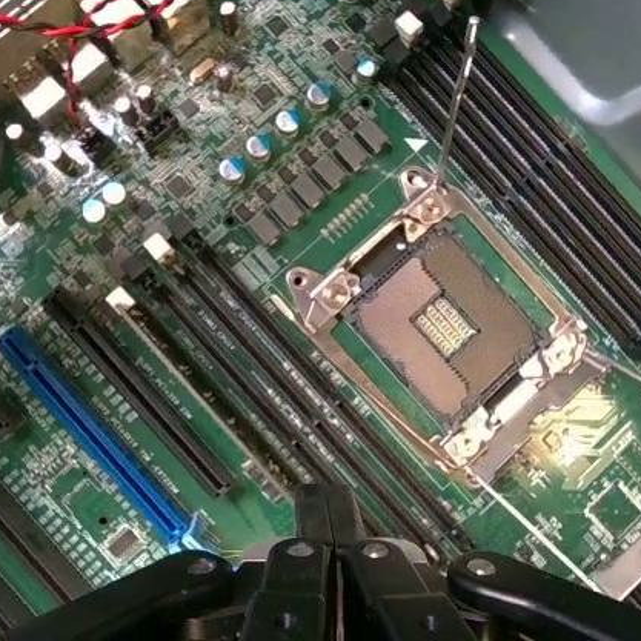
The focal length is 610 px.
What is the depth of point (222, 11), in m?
0.21
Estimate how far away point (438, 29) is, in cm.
21.1
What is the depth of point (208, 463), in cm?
20.3
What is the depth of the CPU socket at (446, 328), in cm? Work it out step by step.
Actual size: about 8.4 cm
Edge pixels: (364, 243), (533, 418)
Size in the image = sqrt((533 - 364)^2 + (418 - 243)^2) = 243 px
Distance = focal length * actual size / size in the image = 610 * 8.4 / 243 = 21.1 cm
